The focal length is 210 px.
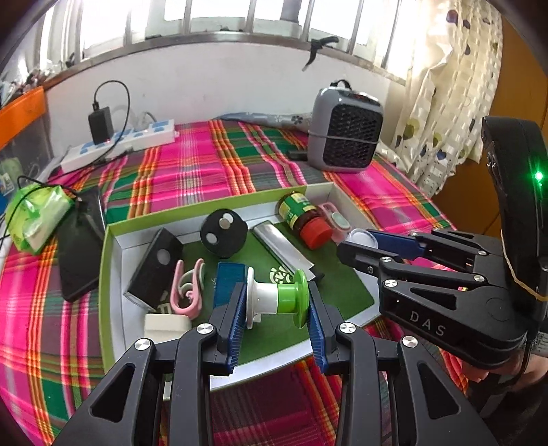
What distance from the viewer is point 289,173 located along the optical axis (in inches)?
11.27

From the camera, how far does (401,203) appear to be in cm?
29.0

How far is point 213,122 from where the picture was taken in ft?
1.348

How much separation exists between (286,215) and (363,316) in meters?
0.118

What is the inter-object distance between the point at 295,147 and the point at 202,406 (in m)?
0.376

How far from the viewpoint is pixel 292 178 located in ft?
0.928

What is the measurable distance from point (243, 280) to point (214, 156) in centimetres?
22.5

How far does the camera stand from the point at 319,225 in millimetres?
184

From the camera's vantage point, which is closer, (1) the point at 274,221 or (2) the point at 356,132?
(1) the point at 274,221

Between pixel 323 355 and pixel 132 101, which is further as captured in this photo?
pixel 132 101

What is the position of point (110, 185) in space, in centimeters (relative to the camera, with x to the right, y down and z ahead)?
(-23.1, -6.9, 22.9)

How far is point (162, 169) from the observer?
25.9 cm

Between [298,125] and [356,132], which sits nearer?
[356,132]

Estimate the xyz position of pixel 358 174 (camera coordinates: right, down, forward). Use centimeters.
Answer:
(14.3, -10.0, 32.8)

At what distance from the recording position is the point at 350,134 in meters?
0.258

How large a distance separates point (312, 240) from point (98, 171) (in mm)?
353

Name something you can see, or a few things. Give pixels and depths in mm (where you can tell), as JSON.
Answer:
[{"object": "pink clip", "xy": [188, 285], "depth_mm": 145}, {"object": "green packet", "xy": [33, 214]}, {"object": "black block", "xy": [156, 266], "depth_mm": 141}, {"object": "grey heater", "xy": [344, 132], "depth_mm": 255}, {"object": "dark phone", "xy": [81, 250]}, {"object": "metal bar", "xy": [281, 245], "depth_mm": 186}]

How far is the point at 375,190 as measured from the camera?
0.301m
